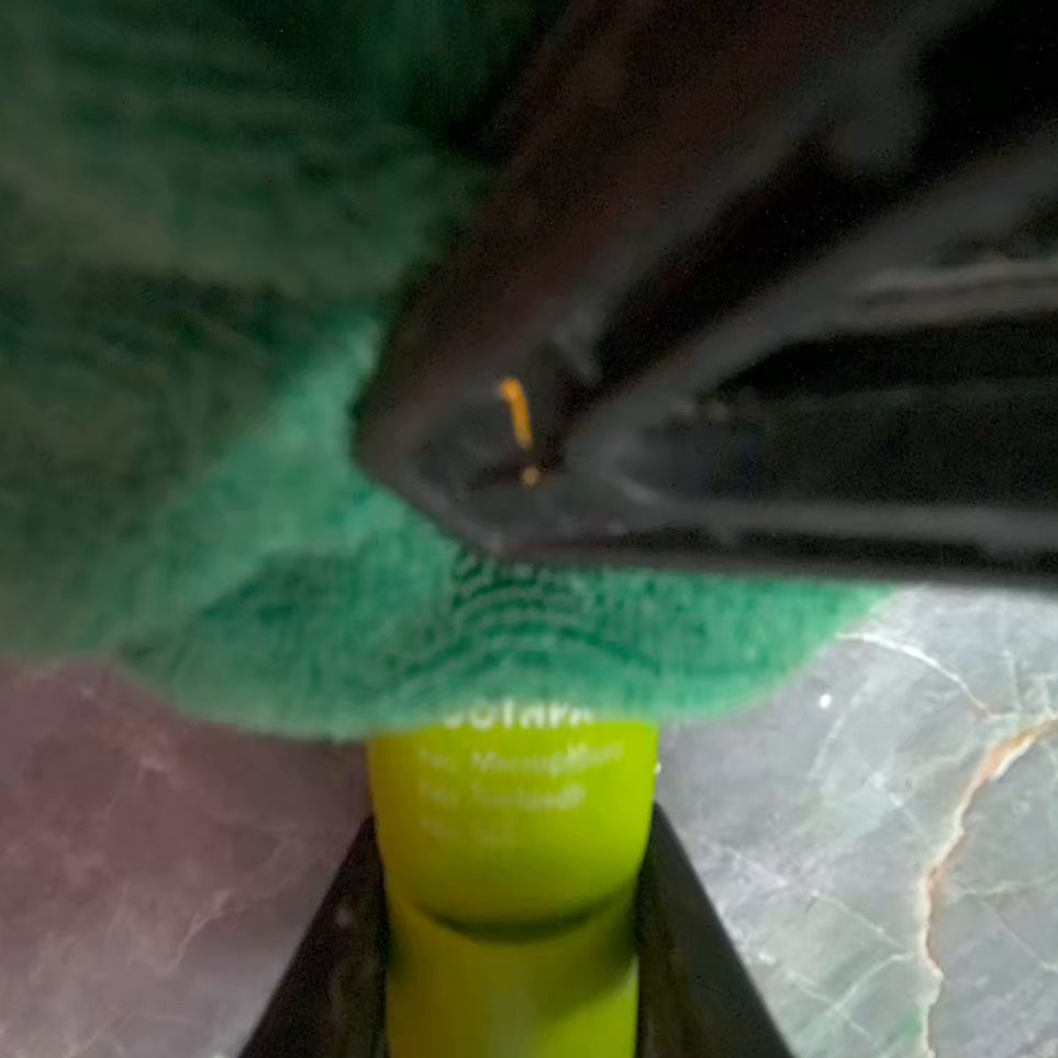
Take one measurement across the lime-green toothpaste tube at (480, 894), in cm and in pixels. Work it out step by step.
True span ~ 2.5 cm
Opposite edges: (388, 894), (634, 894)
Span in pixels = 634 - 388 = 246 px
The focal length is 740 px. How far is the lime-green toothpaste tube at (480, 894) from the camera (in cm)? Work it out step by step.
Distance from the camera = focal length * true span / span in pixels = 740 * 2.5 / 246 = 7.5 cm
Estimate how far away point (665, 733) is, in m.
0.100
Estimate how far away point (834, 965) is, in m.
0.109
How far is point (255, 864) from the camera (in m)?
0.098
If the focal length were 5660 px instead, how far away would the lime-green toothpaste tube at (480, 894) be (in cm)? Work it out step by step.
Distance from the camera = focal length * true span / span in pixels = 5660 * 2.5 / 246 = 57.5 cm
